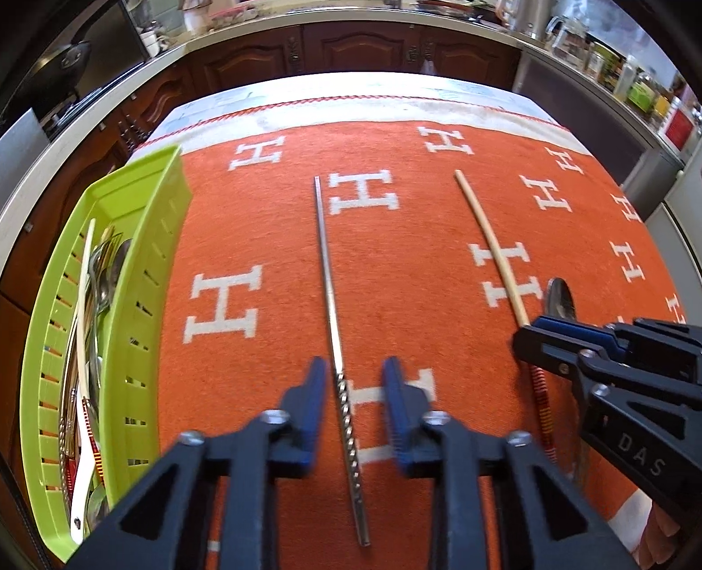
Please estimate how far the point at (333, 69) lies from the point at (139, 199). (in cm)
77.8
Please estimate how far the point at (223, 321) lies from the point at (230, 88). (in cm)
88.2
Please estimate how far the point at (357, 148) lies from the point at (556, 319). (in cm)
19.6
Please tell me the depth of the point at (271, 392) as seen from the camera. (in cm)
12.1
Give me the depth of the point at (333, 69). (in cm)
66.3
